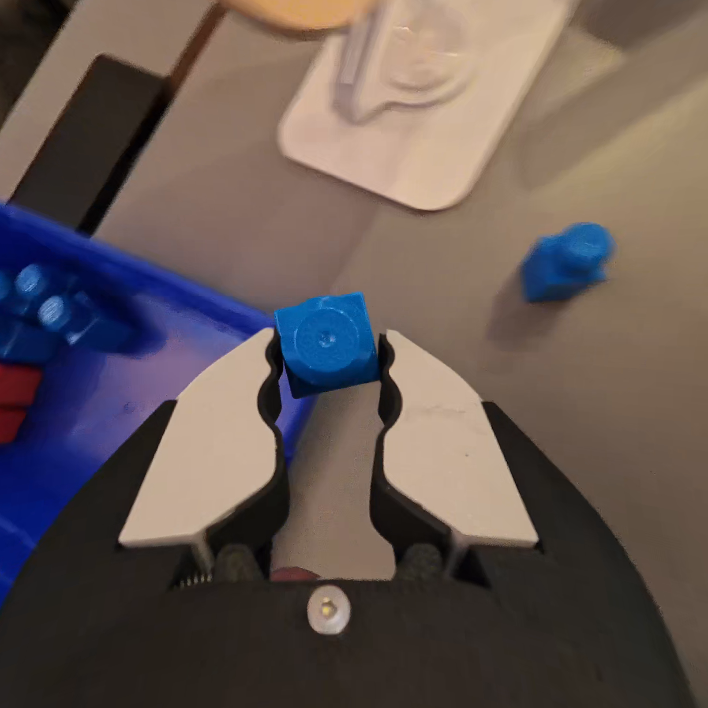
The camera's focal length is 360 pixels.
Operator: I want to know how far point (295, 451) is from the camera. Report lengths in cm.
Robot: Point (295, 451) sits about 26.6 centimetres away.
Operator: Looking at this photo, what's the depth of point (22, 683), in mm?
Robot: Point (22, 683) sits about 42 millimetres away.
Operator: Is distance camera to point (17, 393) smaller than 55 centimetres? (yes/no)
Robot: Yes.
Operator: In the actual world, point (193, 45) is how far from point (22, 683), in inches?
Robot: Estimated: 18.4 inches.
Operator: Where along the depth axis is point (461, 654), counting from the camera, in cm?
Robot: Point (461, 654) sits about 4.5 centimetres away.
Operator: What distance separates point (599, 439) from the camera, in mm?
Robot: It's about 241 millimetres away.
